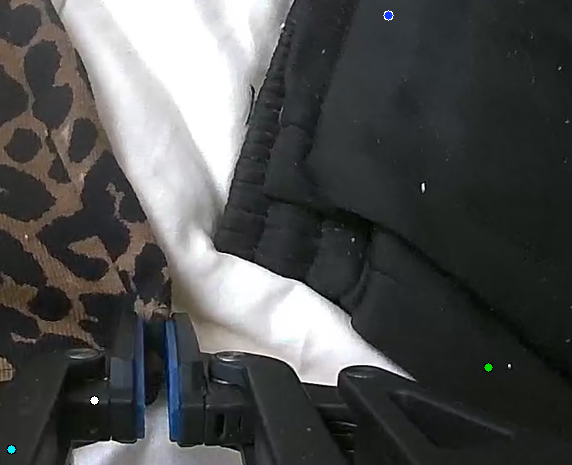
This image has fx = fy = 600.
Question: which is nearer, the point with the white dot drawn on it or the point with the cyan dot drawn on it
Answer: the point with the cyan dot drawn on it

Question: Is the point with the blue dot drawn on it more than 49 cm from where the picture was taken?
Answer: no

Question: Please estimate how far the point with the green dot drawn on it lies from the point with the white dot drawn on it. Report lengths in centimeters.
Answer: roughly 14.0 cm

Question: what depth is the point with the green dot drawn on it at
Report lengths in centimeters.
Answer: roughly 18.7 cm

